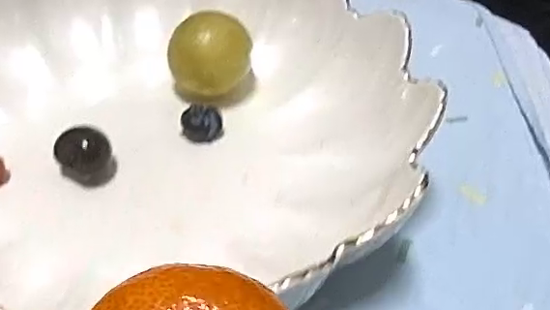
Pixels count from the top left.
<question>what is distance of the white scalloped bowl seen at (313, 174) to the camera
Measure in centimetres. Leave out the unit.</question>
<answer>29.0</answer>
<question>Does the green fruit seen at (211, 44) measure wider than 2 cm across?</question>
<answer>Yes.</answer>
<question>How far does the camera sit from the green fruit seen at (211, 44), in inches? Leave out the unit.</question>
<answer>12.4</answer>
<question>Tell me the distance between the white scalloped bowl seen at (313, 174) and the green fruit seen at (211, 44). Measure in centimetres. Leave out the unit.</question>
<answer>8.9</answer>
